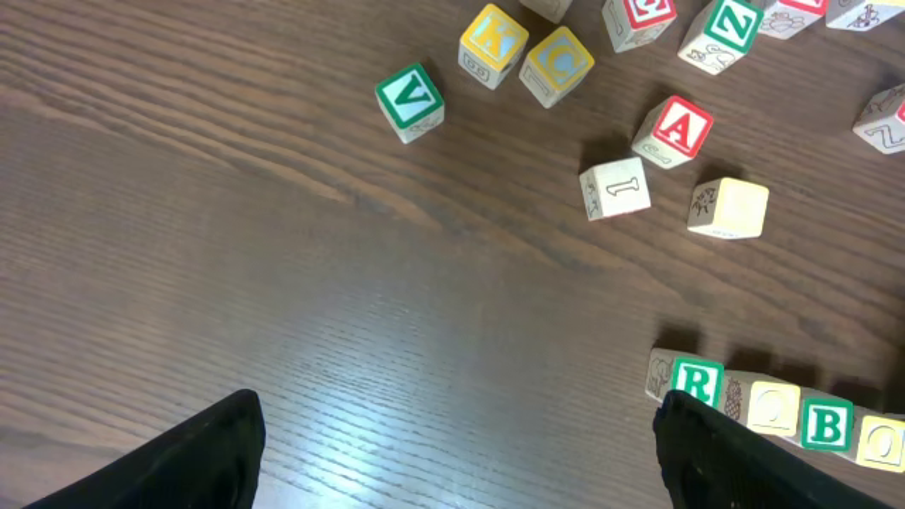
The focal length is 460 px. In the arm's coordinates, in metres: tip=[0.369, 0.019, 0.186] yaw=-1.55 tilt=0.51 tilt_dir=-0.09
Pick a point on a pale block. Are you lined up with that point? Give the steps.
Pale block: pixel (614, 183)
Where the gripper would land: (435, 324)
Offset right in the picture ≈ 0.102 m
Offset up in the picture ≈ 0.085 m
Picture right, in the arm's axes = (cos(yaw), sin(yaw)) = (cos(-1.55), sin(-1.55)) = (0.021, -1.000)
Picture up, in the arm's axes = (-sin(yaw), cos(yaw)) = (1.000, 0.021)
Move = offset right × picture right + offset up × picture up = 0.102 × (0.021, -1.000) + 0.085 × (1.000, 0.021) = (0.087, -0.100) m
New position = tip + move = (0.369, 0.019) + (0.087, -0.100) = (0.456, -0.081) m
Length of the move = √(0.087² + (-0.100)²) = 0.133 m
Lined up (within 0.02 m)? 0.133 ≥ 0.02, so no
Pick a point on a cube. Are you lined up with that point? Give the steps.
Cube: pixel (495, 37)
Where the gripper would land: (435, 324)
Offset right in the picture ≈ 0.032 m
Offset up in the picture ≈ 0.167 m
Picture right, in the arm's axes = (cos(yaw), sin(yaw)) = (cos(-1.55), sin(-1.55)) = (0.021, -1.000)
Picture up, in the arm's axes = (-sin(yaw), cos(yaw)) = (1.000, 0.021)
Move = offset right × picture right + offset up × picture up = 0.032 × (0.021, -1.000) + 0.167 × (1.000, 0.021) = (0.168, -0.028) m
New position = tip + move = (0.369, 0.019) + (0.168, -0.028) = (0.537, -0.009) m
Length of the move = √(0.168² + (-0.028)²) = 0.170 m
Lined up (within 0.02 m)? 0.170 ≥ 0.02, so no
